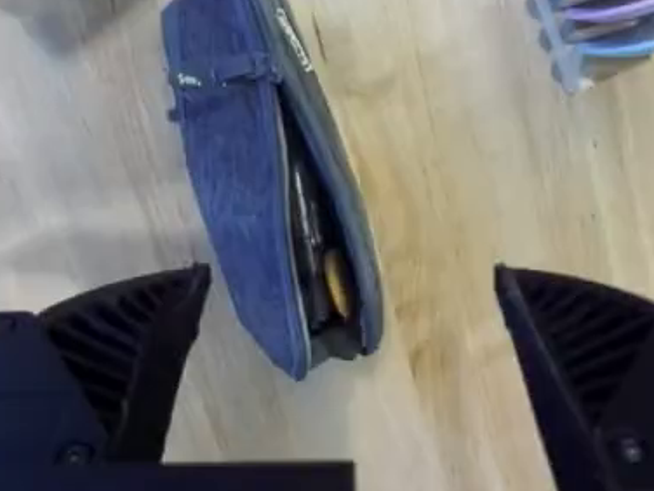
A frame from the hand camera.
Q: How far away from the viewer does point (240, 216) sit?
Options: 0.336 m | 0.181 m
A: 0.336 m
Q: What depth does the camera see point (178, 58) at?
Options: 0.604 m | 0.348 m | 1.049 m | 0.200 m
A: 0.348 m
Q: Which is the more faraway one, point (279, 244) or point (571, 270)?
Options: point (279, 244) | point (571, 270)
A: point (571, 270)
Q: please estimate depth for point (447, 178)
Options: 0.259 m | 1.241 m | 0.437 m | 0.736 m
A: 0.437 m
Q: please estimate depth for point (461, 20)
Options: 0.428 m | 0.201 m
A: 0.428 m
